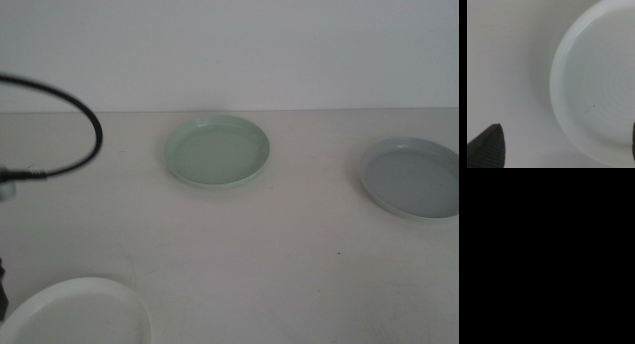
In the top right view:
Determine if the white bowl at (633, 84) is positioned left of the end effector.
Nope
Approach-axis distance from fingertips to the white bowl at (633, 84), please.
Approximately 10.3 centimeters
